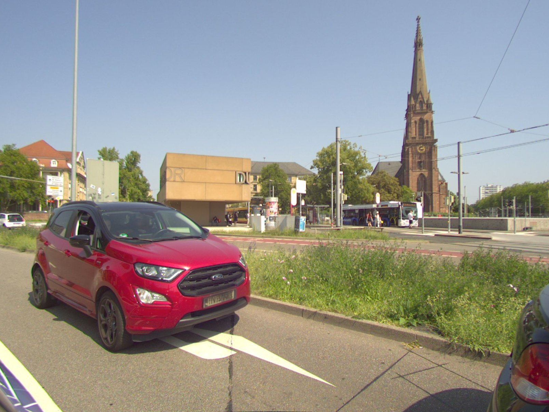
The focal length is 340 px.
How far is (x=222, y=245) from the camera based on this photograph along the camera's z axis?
426cm

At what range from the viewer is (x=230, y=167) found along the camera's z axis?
37581mm

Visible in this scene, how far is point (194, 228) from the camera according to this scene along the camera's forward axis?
498 cm

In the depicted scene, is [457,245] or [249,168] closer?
[457,245]

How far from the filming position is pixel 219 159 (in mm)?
37129

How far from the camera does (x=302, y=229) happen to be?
20.8 metres

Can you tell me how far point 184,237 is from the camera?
456 centimetres

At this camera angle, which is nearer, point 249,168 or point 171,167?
point 171,167

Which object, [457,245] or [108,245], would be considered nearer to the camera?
[108,245]

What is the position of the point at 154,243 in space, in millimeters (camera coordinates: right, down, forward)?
(-1357, 416, 3863)

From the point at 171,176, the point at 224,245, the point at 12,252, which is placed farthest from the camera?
the point at 171,176

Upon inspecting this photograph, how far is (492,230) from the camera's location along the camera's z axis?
37.9 meters

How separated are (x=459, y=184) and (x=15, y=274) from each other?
92.7ft

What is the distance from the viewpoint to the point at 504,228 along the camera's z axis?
3659 centimetres

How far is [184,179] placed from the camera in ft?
117

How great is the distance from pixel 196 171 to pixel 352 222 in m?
21.4

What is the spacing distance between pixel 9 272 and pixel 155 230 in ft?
19.4

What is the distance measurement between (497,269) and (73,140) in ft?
48.4

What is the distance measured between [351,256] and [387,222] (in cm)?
3436

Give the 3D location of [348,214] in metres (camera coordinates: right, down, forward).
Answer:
(10.08, 1.09, 47.25)

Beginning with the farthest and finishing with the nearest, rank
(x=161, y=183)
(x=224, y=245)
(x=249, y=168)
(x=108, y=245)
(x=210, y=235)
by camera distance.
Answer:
(x=161, y=183)
(x=249, y=168)
(x=210, y=235)
(x=224, y=245)
(x=108, y=245)

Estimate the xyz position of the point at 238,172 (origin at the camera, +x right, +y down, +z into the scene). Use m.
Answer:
(-3.98, -3.66, 37.92)

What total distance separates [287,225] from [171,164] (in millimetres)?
18069
